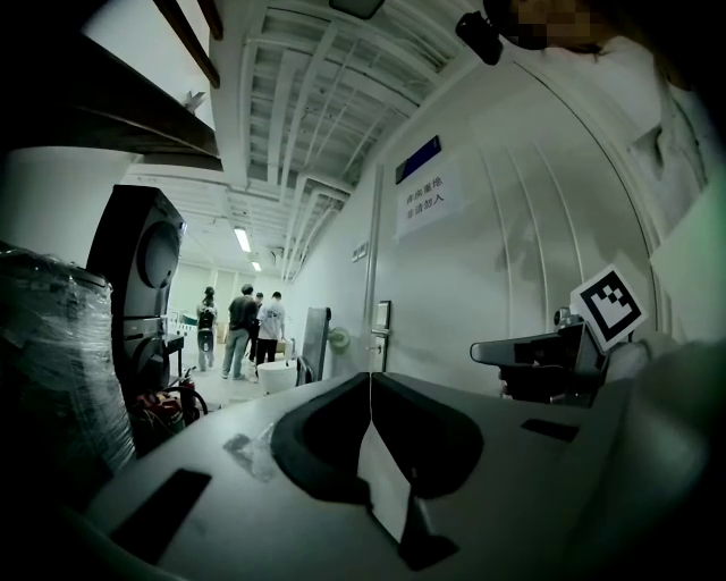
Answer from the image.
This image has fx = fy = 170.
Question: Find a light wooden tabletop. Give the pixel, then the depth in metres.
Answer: No light wooden tabletop in view, so I can't say.

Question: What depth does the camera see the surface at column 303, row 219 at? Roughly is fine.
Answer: 2.0m.

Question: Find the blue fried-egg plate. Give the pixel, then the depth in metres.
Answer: The camera can't see the blue fried-egg plate from here.

